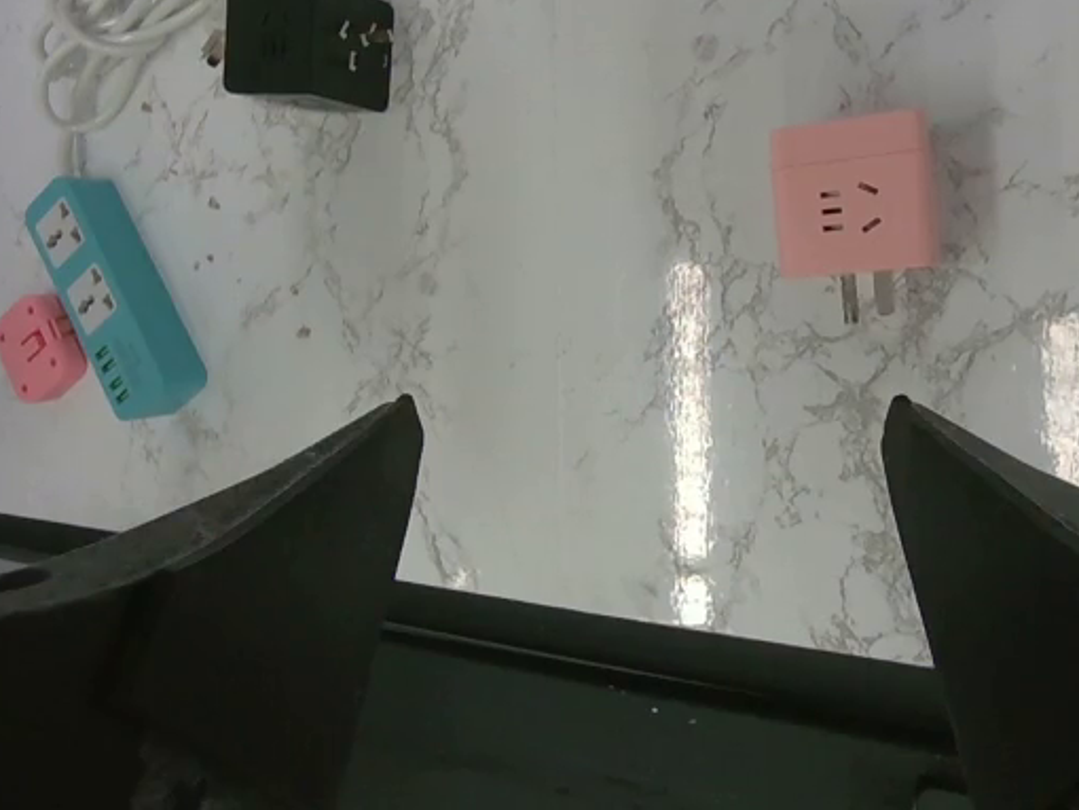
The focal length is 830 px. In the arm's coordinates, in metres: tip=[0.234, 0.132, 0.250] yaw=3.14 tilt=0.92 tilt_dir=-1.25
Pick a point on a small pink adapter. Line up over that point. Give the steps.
Small pink adapter: pixel (857, 206)
Where the gripper would land: (855, 344)
Error right in the image: about 0.010 m
Error up in the image: about 0.055 m
Image right, in the arm's axes = (cos(yaw), sin(yaw)) = (cos(3.14), sin(3.14)) = (-1.000, 0.002)
Image up, in the arm's axes = (-sin(yaw), cos(yaw)) = (-0.002, -1.000)
Move = error right * image right + error up * image up = 0.010 * (-1.000, 0.002) + 0.055 * (-0.002, -1.000) = (-0.010, -0.055) m
Target = tip + move = (0.234, 0.132) + (-0.010, -0.055) = (0.224, 0.077) m
Distance to move = sqrt((-0.010)^2 + (-0.055)^2) = 0.056 m
Lined up before the move (within 0.02 m)? 0.056 >= 0.02, so no
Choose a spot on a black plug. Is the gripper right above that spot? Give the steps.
Black plug: pixel (307, 37)
Where the gripper would land: (855, 344)
Error right in the image: about -0.253 m
Error up in the image: about 0.150 m
Image right, in the arm's axes = (cos(yaw), sin(yaw)) = (cos(3.14), sin(3.14)) = (-1.000, 0.002)
Image up, in the arm's axes = (-sin(yaw), cos(yaw)) = (-0.002, -1.000)
Move = error right * image right + error up * image up = -0.253 * (-1.000, 0.002) + 0.150 * (-0.002, -1.000) = (0.253, -0.151) m
Target = tip + move = (0.234, 0.132) + (0.253, -0.151) = (0.487, -0.019) m
Distance to move = sqrt(0.253^2 + (-0.151)^2) = 0.295 m
Lined up (within 0.02 m)? 0.295 >= 0.02, so no
